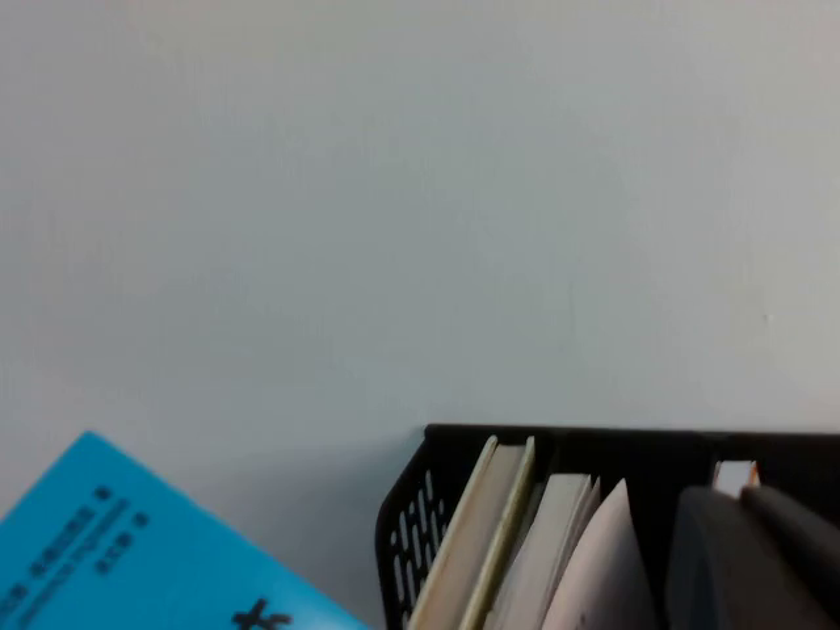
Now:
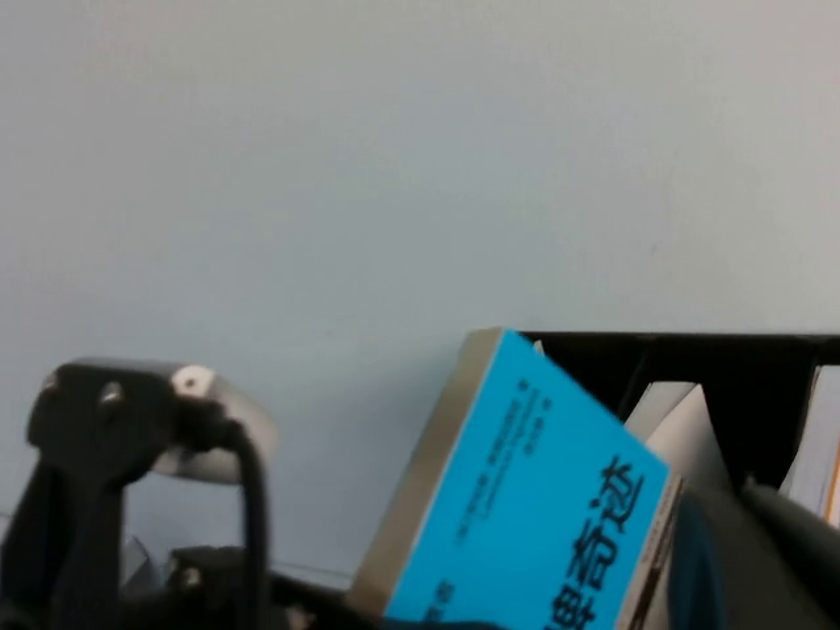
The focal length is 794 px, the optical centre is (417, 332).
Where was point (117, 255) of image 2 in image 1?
[25, 351]
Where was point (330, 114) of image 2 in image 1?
[246, 219]
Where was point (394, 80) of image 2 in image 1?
[308, 189]
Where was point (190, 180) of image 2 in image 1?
[104, 278]
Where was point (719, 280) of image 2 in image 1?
[618, 381]
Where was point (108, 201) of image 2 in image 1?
[18, 297]
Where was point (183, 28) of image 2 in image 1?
[100, 133]
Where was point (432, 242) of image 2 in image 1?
[346, 341]
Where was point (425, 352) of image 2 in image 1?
[341, 449]
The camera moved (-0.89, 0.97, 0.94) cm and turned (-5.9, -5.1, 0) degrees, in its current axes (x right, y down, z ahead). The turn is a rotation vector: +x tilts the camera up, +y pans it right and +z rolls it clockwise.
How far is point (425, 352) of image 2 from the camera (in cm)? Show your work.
In image 1: (341, 449)
Lens distortion: small
Without the rotation = (341, 449) rotated by (5.9, 5.1, 0) degrees = (412, 366)
Parallax in y = 366 - 352 = 14 px
Pixels from centre = 366 - 332 = 34 px
Depth = (focal length * move down - pixels from centre * move ahead) / parallax = (794 * 0.97 - 34 * 0.94) / 14 = (770.18 - 31.96) / 14 = 738.22 / 14 = 52.7 cm
